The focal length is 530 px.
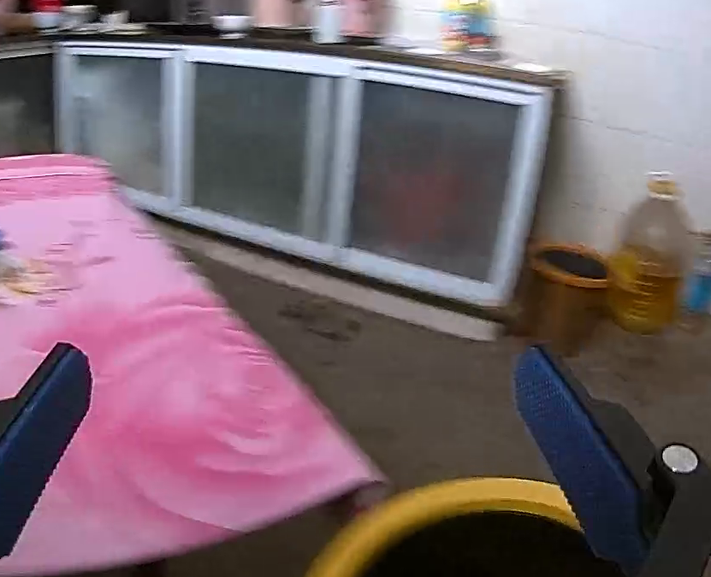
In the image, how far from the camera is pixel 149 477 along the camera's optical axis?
1.000 feet

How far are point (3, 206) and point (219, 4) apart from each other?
1.33 metres

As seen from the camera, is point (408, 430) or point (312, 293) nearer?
point (408, 430)

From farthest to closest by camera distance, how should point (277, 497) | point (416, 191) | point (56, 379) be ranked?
point (416, 191)
point (277, 497)
point (56, 379)

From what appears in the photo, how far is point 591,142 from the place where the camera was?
159.1 cm

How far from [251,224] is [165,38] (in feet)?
2.17

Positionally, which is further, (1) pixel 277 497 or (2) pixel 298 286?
(2) pixel 298 286

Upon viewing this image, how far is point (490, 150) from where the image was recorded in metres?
1.24

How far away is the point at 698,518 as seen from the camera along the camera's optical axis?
6.0 cm

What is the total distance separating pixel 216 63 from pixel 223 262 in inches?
25.43

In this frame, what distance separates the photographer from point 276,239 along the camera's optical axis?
5.101 feet

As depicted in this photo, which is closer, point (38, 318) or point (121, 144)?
point (38, 318)

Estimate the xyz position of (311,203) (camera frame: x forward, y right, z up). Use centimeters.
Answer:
(147.3, -12.6, 24.0)

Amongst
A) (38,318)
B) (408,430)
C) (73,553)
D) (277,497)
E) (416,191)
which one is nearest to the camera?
(73,553)

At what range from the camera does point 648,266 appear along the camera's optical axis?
1469 millimetres

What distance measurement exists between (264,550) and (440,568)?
531 mm

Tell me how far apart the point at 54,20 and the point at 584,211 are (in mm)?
2402

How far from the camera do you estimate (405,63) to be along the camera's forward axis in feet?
3.94

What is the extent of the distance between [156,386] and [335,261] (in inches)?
45.28

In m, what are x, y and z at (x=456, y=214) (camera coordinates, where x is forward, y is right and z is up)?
(1.345, 0.265, 0.189)

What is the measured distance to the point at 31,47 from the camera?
59.54 inches

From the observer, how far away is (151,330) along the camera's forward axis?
438mm

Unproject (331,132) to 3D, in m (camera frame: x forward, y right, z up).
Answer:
(1.361, -0.062, 0.418)
